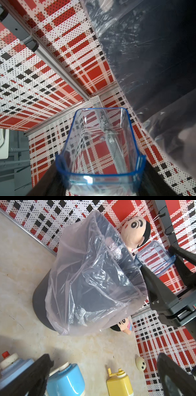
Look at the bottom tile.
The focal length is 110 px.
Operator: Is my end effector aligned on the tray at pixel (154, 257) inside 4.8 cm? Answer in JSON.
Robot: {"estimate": false}
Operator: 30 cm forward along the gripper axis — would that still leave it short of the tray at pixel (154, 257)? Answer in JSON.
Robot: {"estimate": false}
